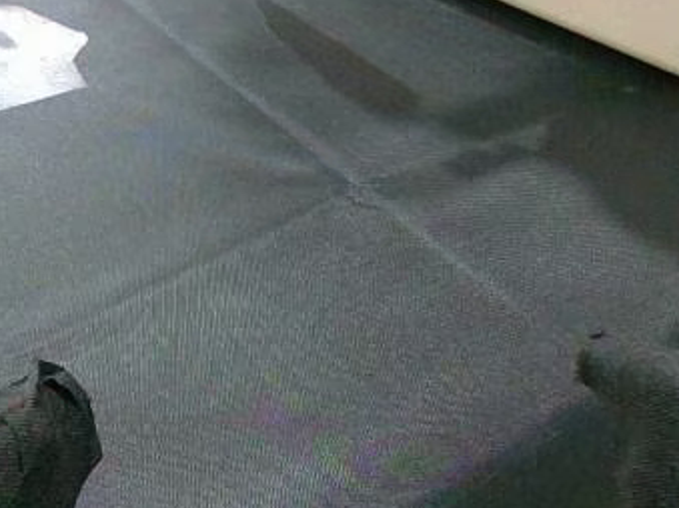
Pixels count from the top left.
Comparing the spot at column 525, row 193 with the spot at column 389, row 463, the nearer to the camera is the spot at column 389, row 463.
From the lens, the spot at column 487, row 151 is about 22cm away.
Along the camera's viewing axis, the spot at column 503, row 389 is 16cm out.
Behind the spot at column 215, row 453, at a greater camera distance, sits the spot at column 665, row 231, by 6cm.
